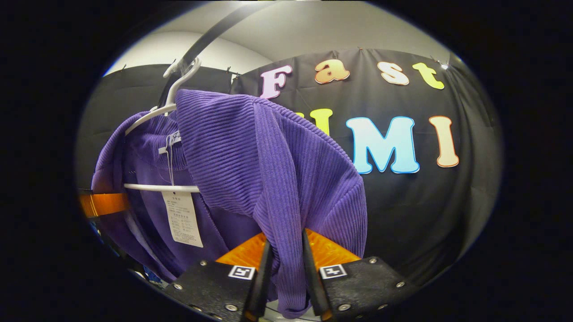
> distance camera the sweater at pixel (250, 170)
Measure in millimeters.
107
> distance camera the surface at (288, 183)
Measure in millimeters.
100
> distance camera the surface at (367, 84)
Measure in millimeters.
628
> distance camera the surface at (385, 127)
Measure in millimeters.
615
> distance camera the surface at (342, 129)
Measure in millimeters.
741
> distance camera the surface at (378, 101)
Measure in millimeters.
615
